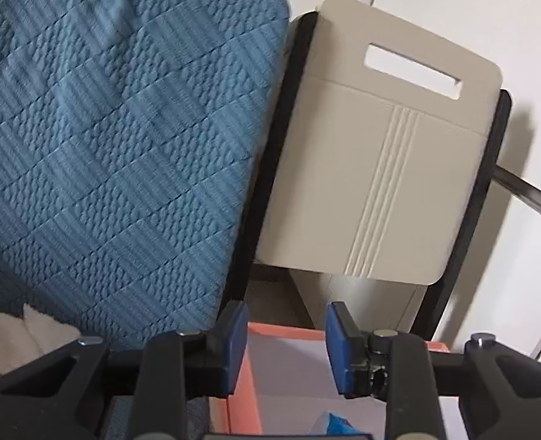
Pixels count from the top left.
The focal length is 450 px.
What is the depth separation between the surface at (43, 21) and the surface at (354, 421), the farther of the two? -> 0.170 m
Find how much deeper the surface at (459, 122) is than the surface at (33, 104) in this image. -> 0.137 m
Which is closer: the surface at (168, 379), the surface at (15, 297)? -> the surface at (168, 379)
How far off is the surface at (168, 379) from the surface at (24, 172)? -> 0.469 m
How far is the surface at (459, 122) away from the surface at (33, 104)? -> 0.548 m
